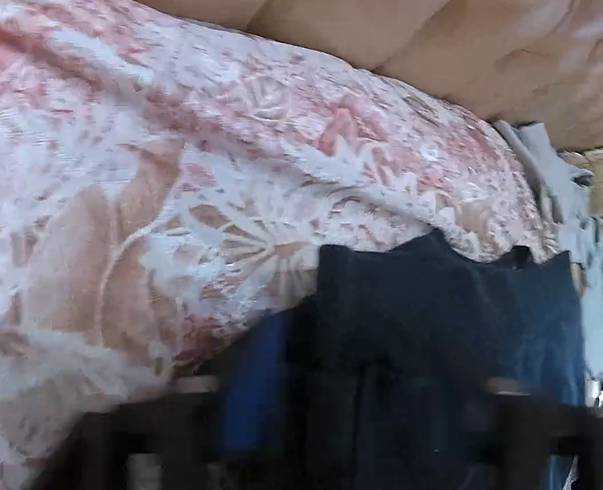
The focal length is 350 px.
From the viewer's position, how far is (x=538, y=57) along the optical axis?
11.41 inches

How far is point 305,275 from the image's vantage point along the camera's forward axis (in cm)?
16.8

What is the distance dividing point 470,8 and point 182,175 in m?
0.27

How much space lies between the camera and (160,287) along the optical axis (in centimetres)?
12.8

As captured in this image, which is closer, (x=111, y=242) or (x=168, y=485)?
(x=168, y=485)

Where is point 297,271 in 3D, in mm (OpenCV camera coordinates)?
(-2, 13, 167)

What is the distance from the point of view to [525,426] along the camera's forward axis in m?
0.06

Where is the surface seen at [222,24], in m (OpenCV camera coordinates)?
(-0.065, -0.164, 0.224)

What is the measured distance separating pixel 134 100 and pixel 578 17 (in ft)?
1.31

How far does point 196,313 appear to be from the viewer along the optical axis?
13.4 cm

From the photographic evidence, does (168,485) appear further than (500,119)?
No

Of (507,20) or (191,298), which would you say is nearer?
(191,298)

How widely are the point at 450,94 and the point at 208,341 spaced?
0.37m

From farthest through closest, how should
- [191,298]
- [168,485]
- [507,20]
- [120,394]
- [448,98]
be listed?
[448,98] > [507,20] > [191,298] > [120,394] > [168,485]

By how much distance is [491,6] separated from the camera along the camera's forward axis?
0.22m

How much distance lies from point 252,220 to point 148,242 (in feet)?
0.17

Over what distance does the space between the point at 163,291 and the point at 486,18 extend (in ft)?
1.07

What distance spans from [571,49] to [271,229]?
0.40 m

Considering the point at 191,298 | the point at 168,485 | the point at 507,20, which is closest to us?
the point at 168,485

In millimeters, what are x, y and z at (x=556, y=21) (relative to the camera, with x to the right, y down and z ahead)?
(247, -228, 230)

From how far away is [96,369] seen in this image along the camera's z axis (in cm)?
10.3

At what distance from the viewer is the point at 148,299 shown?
0.406ft

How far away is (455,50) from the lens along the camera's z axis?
284 millimetres
